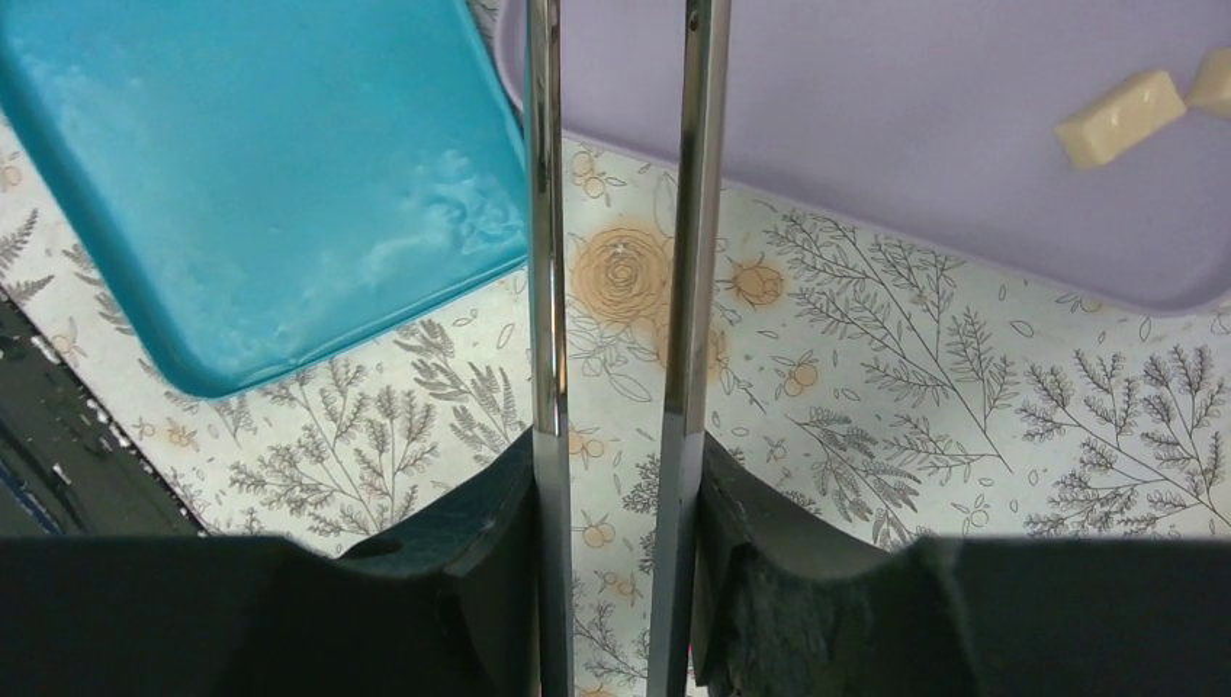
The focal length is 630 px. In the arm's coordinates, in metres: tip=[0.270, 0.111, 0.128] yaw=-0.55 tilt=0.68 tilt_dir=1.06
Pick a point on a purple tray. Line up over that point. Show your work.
Purple tray: at (899, 98)
Where the gripper would land: (631, 341)
Error right in the picture ≈ 0.104 m
Error up in the picture ≈ 0.096 m
Picture right, in the arm's axes = (cos(yaw), sin(yaw)) = (cos(-0.55), sin(-0.55)) = (0.853, -0.523)
Picture up, in the arm's axes = (-sin(yaw), cos(yaw)) = (0.523, 0.853)
Move = error right · picture right + error up · picture up = 0.104 · (0.853, -0.523) + 0.096 · (0.523, 0.853) = (0.139, 0.027) m
Goal = tip + move = (0.270, 0.111) + (0.139, 0.027) = (0.409, 0.138) m
Distance to move = √(0.139² + 0.027²) = 0.142 m
Lined up before moving (within 0.02 m)? 0.142 ≥ 0.02, so no
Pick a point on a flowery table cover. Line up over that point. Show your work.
Flowery table cover: at (947, 398)
Where the gripper would land: (631, 341)
Error right in the picture ≈ 0.136 m
Error up in the picture ≈ -0.025 m
Picture right, in the arm's axes = (cos(yaw), sin(yaw)) = (cos(-0.55), sin(-0.55)) = (0.853, -0.523)
Picture up, in the arm's axes = (-sin(yaw), cos(yaw)) = (0.523, 0.853)
Move = error right · picture right + error up · picture up = 0.136 · (0.853, -0.523) + (-0.025) · (0.523, 0.853) = (0.103, -0.092) m
Goal = tip + move = (0.270, 0.111) + (0.103, -0.092) = (0.373, 0.019) m
Distance to move = √(0.103² + (-0.092)²) = 0.138 m
Lined up before moving (within 0.02 m)? 0.138 ≥ 0.02, so no
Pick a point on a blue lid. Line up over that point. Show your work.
Blue lid: at (270, 138)
Where the gripper would land: (631, 341)
Error right in the picture ≈ -0.146 m
Error up in the picture ≈ 0.085 m
Picture right, in the arm's axes = (cos(yaw), sin(yaw)) = (cos(-0.55), sin(-0.55)) = (0.853, -0.523)
Picture up, in the arm's axes = (-sin(yaw), cos(yaw)) = (0.523, 0.853)
Move = error right · picture right + error up · picture up = -0.146 · (0.853, -0.523) + 0.085 · (0.523, 0.853) = (-0.080, 0.149) m
Goal = tip + move = (0.270, 0.111) + (-0.080, 0.149) = (0.190, 0.260) m
Distance to move = √((-0.080)² + 0.149²) = 0.169 m
Lined up before moving (within 0.02 m)? 0.169 ≥ 0.02, so no
